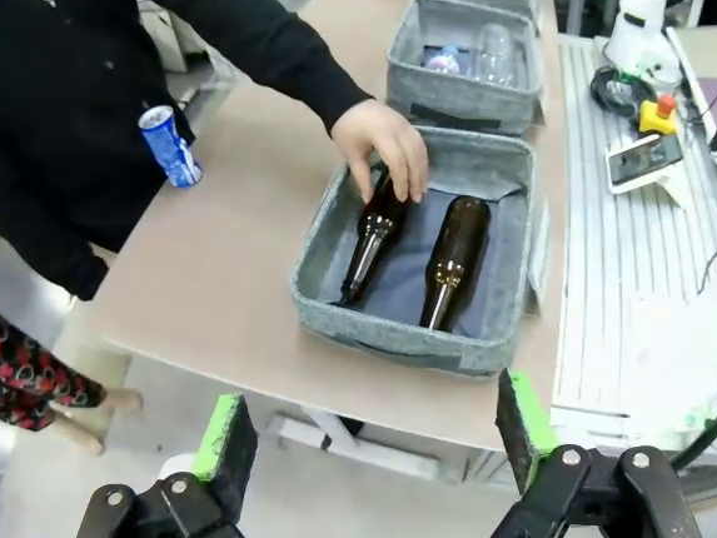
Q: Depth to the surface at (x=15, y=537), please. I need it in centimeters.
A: 111.6 cm, roughly.
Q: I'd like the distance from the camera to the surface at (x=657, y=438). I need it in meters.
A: 0.478 m.
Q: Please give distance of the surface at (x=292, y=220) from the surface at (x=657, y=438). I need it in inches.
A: Around 22.6 in, point to point.
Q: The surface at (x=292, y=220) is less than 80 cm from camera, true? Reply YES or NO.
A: YES
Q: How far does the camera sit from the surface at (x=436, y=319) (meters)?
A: Close to 0.463 m.
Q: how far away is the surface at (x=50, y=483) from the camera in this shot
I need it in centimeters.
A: About 123.9 cm.
